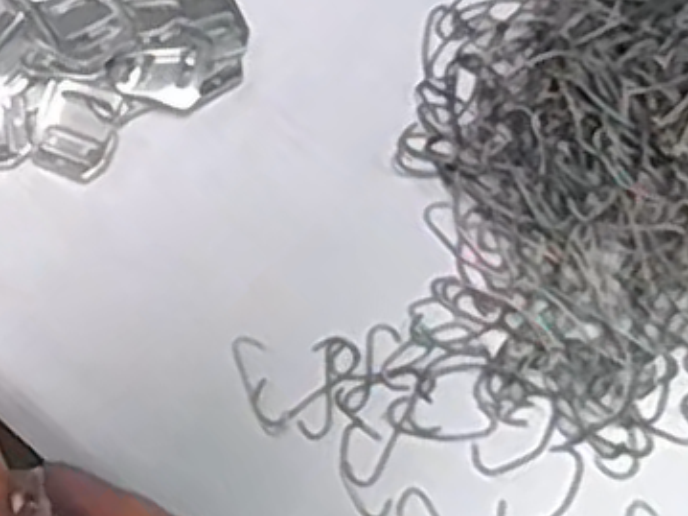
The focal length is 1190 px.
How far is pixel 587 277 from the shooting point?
452mm

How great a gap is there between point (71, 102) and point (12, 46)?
0.031m

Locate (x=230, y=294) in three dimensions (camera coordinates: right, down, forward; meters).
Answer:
(-0.040, 0.013, 0.424)

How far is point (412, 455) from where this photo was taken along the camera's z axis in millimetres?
425

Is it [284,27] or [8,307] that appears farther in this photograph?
[284,27]

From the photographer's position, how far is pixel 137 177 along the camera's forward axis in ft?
1.386

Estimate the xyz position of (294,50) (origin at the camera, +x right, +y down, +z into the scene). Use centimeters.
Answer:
(-1.9, -7.8, 45.0)

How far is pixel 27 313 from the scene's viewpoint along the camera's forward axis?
0.407 m

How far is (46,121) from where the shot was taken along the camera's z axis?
0.415 m

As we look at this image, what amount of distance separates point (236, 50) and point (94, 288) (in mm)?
103

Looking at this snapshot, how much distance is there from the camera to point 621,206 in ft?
1.488

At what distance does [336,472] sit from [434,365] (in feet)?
0.168

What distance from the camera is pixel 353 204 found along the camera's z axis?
1.453 ft

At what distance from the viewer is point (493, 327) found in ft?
1.449

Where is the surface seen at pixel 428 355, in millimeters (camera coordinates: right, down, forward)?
(27, 33, 434)

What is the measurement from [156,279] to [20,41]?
0.100m

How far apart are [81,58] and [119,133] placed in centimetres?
3.1

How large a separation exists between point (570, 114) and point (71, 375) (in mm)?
202

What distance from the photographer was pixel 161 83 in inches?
16.75
